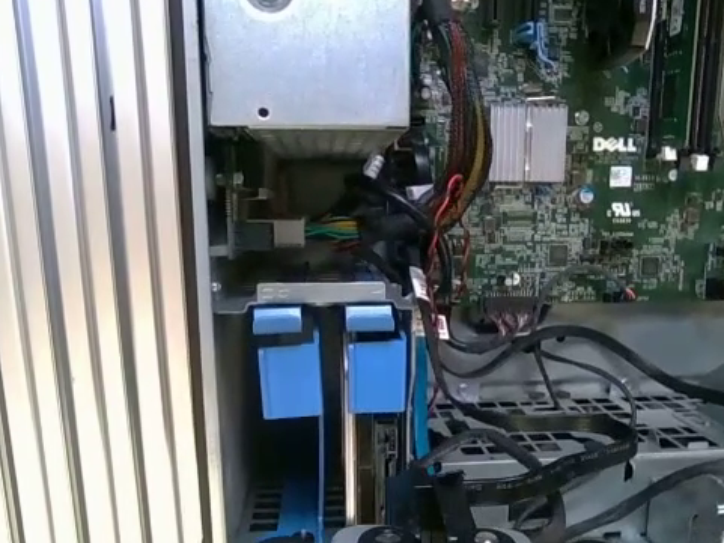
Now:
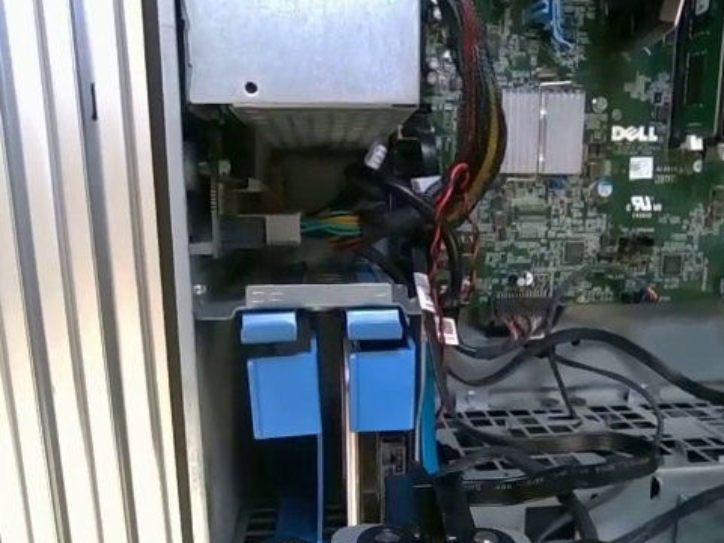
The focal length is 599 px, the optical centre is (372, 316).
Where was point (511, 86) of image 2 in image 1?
[499, 100]
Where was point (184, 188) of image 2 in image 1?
[205, 199]
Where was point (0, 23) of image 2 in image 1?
[28, 41]
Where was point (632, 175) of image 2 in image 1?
[613, 183]
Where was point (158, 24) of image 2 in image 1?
[185, 58]
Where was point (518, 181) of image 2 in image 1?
[506, 188]
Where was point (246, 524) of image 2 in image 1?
[253, 502]
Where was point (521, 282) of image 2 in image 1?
[508, 282]
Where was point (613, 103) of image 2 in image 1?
[594, 116]
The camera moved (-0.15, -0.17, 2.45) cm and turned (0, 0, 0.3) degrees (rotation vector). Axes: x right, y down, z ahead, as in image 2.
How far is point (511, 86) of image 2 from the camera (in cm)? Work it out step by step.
Match in image 1: (499, 100)
Lens distortion: small
Corrected for the turn = (499, 100) rotated by (0, 0, -0.3) degrees = (498, 99)
Disparity in x = 498 - 511 = -13 px
Pixels from centre = 498 - 372 = 126 px
Depth = (focal length * move right - pixels from centre * move ahead) / disparity = (599 * (-0.15) - 126 * 2.45) / (-13) = (-89.85 - 308.7) / (-13) = -398.55 / (-13) = 30.7 cm
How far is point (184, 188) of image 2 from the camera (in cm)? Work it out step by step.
Match in image 1: (205, 199)
Lens distortion: small
Corrected for the turn = (205, 199) rotated by (0, 0, -0.3) degrees = (204, 200)
Disparity in x = 204 - 184 = 20 px
Pixels from centre = 204 - 372 = -168 px
Depth = (focal length * move right - pixels from centre * move ahead) / disparity = (599 * (-0.15) - (-168) * 2.45) / 20 = (-89.85 - (-411.6)) / 20 = 321.75 / 20 = 16.1 cm
